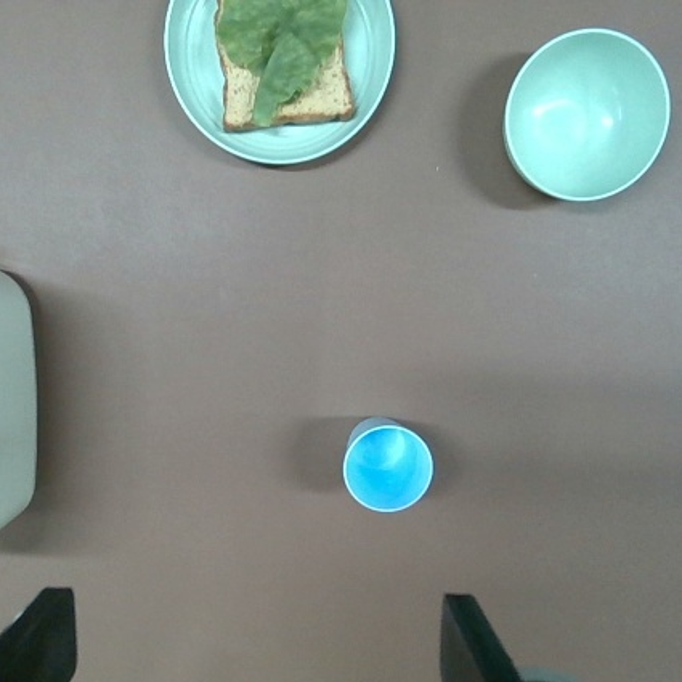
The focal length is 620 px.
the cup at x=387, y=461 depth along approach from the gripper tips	43.6 centimeters
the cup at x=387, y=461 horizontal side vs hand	right
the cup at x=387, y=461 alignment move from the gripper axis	right: 9.5 centimeters; down: 4.3 centimeters
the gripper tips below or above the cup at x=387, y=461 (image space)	below
